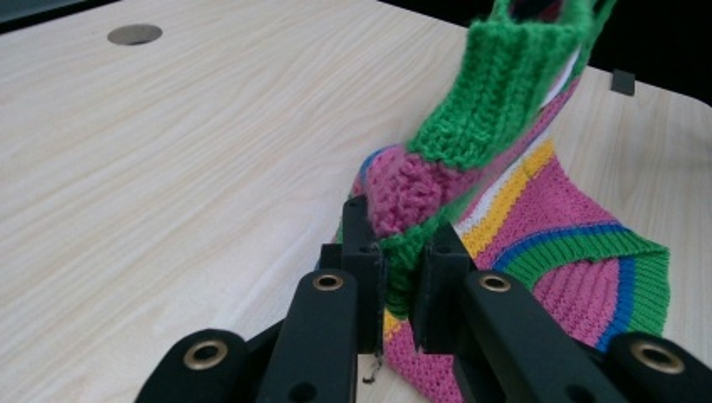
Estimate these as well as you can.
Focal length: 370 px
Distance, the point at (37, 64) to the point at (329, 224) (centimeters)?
30.0cm
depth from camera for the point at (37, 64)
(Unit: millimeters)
308mm
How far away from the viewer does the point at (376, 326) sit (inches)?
3.2in
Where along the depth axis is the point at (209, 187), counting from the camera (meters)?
0.230m
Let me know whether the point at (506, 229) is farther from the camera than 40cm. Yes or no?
no
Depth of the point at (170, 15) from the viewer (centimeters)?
38.5cm
